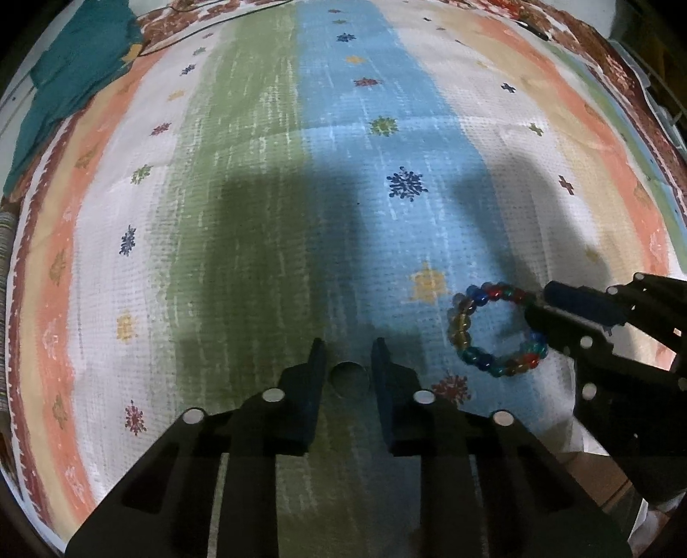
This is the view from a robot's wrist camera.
Say the depth of the spot at column 292, row 75. Answer in a sentence.
In camera coordinates, the spot at column 292, row 75 has a depth of 17.6 cm.
Does the camera see the spot at column 161, row 256 at a greater distance than the spot at column 287, row 420? Return a boolean.
True
Find the distance between the spot at column 384, row 498 and the camera. Answer in a sentence.
From where the picture was taken, the spot at column 384, row 498 is about 10.0 cm away.
Along the viewing direction, how far away is the spot at column 282, row 223? Answer in a sentence.
The camera sees the spot at column 282, row 223 at a depth of 13.8 cm.
Tell me the distance between the camera and the spot at column 445, row 370. Answer in a sentence.
The spot at column 445, row 370 has a depth from the camera of 12.0 cm.
